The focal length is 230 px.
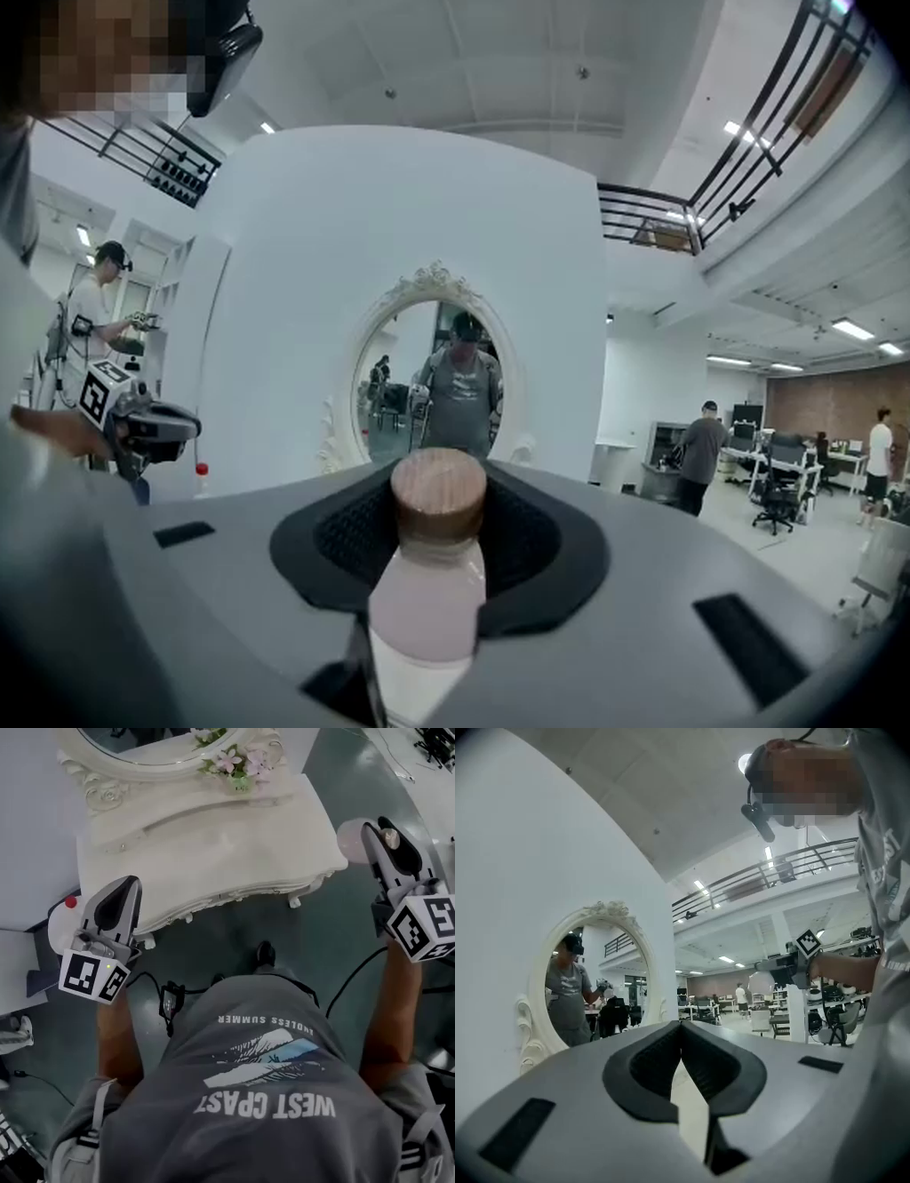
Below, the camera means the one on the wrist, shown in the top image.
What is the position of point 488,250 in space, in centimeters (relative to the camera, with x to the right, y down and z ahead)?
(9.2, -30.5, 58.6)

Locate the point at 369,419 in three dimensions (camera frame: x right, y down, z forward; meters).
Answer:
(-0.267, 0.174, 0.698)

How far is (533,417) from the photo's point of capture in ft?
1.78

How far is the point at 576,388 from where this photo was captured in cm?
53.7

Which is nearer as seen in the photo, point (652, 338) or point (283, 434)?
point (283, 434)

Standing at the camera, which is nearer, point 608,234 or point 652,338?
point 608,234

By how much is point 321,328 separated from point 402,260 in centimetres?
33.4

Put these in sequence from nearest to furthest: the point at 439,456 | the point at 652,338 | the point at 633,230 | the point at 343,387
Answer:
the point at 439,456 → the point at 343,387 → the point at 633,230 → the point at 652,338

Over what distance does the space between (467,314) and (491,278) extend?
111 millimetres

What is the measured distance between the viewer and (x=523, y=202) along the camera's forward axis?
0.59 metres

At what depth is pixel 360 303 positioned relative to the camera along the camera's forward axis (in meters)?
0.66

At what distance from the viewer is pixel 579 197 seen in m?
0.57

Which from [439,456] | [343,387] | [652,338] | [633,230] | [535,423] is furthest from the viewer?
[652,338]

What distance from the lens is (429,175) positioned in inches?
25.41

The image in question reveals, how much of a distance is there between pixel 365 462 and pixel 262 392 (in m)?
0.46

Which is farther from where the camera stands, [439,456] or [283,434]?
[283,434]

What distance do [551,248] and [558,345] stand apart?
0.26m

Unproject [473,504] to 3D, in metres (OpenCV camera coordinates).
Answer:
(0.007, 0.056, 0.086)

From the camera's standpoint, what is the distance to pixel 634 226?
189.8 cm

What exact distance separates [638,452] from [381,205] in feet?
12.36

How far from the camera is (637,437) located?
8.606 feet

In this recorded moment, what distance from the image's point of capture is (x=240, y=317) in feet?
2.36

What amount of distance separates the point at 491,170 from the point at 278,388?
1.02 m
